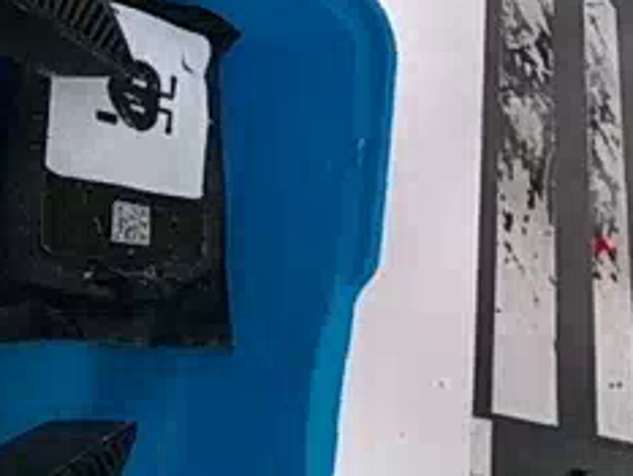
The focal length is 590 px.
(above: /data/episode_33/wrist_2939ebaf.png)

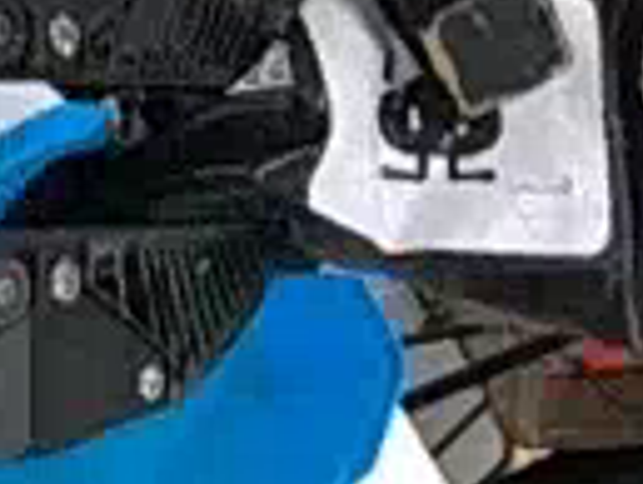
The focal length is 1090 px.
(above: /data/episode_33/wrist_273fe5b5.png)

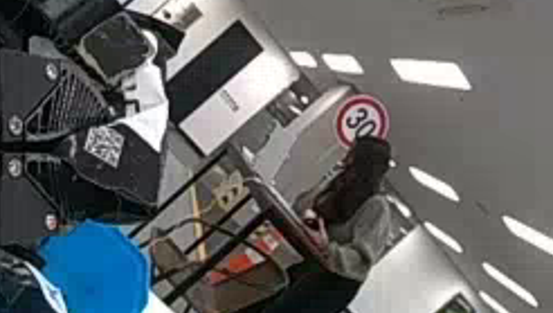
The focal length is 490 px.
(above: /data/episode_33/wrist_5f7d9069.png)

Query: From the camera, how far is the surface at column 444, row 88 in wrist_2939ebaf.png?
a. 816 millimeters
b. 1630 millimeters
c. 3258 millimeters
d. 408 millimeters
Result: d
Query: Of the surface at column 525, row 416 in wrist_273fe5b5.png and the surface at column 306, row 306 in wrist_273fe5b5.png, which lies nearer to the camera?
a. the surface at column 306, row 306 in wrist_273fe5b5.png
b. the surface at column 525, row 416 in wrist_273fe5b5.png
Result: a
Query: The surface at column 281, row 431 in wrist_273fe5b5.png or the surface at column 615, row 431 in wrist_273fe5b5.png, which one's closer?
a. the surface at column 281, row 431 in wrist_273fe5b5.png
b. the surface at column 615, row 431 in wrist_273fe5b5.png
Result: a
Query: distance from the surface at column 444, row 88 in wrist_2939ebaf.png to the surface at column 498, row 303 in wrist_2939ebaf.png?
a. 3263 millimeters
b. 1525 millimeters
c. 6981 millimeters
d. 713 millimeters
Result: b
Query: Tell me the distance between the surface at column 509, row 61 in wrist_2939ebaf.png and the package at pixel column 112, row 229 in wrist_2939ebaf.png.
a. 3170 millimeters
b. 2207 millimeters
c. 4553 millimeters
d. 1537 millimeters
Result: b
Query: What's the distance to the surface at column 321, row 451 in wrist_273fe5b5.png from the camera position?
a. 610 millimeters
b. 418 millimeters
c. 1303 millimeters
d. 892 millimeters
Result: a
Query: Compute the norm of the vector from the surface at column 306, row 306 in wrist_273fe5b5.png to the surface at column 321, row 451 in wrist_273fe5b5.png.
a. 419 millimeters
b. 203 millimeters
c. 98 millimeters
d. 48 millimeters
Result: c
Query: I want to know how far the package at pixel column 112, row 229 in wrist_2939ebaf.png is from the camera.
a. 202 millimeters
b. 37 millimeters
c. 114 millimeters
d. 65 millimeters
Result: a
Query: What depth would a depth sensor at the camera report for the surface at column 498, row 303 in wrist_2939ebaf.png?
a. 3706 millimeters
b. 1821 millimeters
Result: b
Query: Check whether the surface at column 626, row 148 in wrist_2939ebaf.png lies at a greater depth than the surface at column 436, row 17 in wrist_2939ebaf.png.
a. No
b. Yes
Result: b
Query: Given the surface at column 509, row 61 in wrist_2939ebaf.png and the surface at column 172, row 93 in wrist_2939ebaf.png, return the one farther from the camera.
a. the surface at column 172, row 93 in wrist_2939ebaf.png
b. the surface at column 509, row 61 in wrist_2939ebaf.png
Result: b
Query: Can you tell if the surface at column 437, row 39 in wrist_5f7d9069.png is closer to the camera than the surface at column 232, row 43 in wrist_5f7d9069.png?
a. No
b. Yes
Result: b
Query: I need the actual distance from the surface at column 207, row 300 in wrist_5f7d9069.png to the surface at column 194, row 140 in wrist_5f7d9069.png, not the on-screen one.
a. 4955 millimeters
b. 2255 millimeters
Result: a
